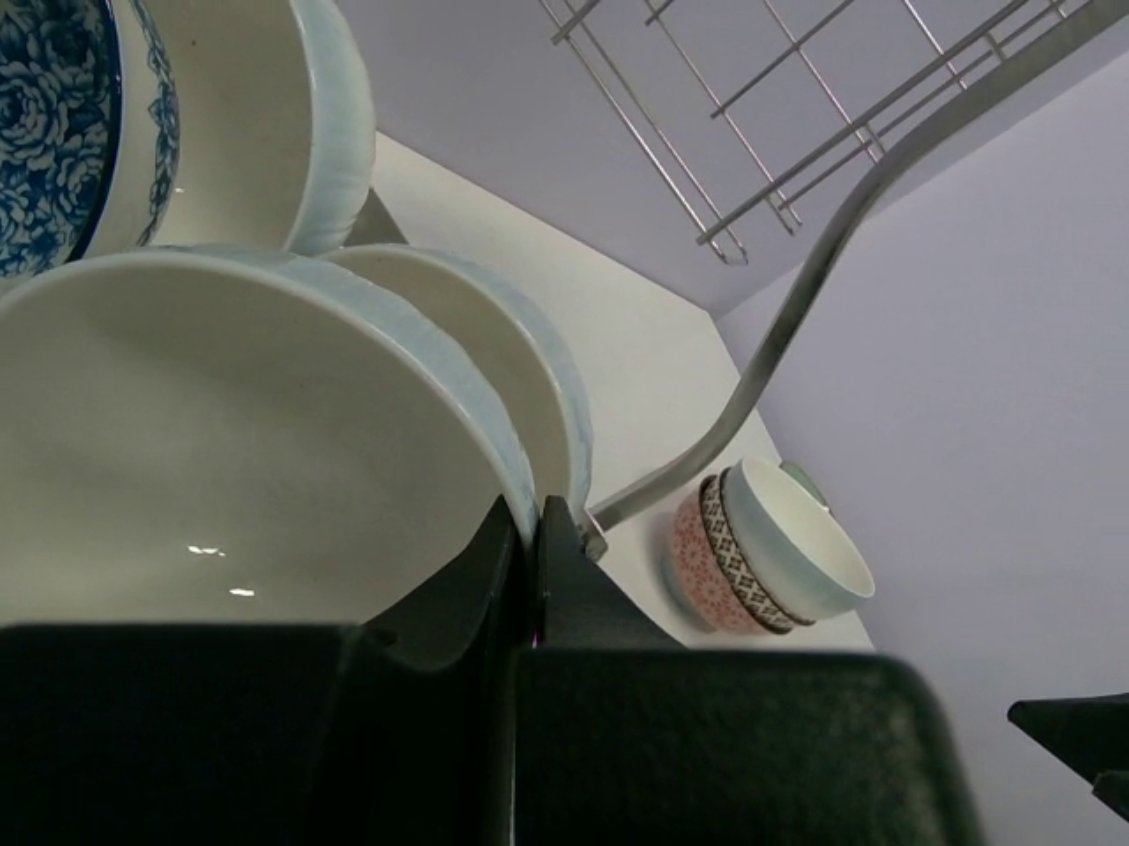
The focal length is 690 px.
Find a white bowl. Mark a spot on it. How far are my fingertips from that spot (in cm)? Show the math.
Where the fingertips would meet: at (534, 509), depth ≈ 14.9 cm
White bowl: at (519, 351), depth ≈ 17.9 cm
Forward = object depth - fingertip depth = 17.9 - 14.9 = 3.0 cm
Right of the fingertips ≈ -0.5 cm
Down from the fingertips ≈ -3.7 cm
Straight-line distance = √(forward² + right² + down²) = √(3.0² + (-0.5)² + (-3.7)²) = 4.8 cm
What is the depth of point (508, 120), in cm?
53.2
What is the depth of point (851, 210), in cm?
23.0
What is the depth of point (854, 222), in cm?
23.2
